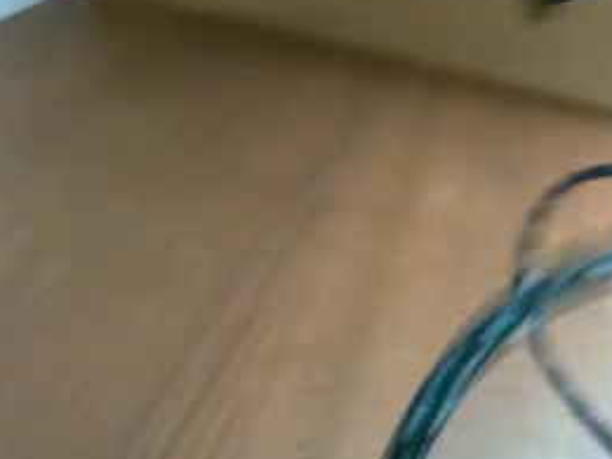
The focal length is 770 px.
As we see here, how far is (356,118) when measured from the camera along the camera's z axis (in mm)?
752

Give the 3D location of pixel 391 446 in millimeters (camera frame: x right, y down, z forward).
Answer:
(44, 112, 399)

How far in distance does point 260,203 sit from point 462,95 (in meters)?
0.374

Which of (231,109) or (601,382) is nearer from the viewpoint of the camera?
(601,382)

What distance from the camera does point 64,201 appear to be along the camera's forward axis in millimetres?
539

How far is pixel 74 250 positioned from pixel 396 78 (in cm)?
49.4

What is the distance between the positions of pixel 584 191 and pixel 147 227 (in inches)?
15.99

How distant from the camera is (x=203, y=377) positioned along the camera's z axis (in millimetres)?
417

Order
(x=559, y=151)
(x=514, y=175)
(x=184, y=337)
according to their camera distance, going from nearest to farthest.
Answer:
1. (x=184, y=337)
2. (x=514, y=175)
3. (x=559, y=151)

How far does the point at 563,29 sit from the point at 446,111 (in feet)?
0.652

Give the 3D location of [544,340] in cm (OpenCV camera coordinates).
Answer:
(15.4, 7.1, 49.8)

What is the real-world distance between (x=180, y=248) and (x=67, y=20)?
46.5 centimetres

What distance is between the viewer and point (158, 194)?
0.570 m

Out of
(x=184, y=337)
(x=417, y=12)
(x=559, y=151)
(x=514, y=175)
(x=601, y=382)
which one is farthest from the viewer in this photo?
(x=417, y=12)

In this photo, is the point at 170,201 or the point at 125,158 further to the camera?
the point at 125,158

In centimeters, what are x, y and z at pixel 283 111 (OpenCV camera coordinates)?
(-2.2, -11.4, 73.9)

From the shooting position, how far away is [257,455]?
1.241 ft

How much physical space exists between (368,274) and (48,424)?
0.782 feet

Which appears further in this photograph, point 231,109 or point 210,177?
point 231,109

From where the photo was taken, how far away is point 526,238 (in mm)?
610

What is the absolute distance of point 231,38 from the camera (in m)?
0.897

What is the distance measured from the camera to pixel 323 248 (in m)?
0.545

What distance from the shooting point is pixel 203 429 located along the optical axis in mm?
387
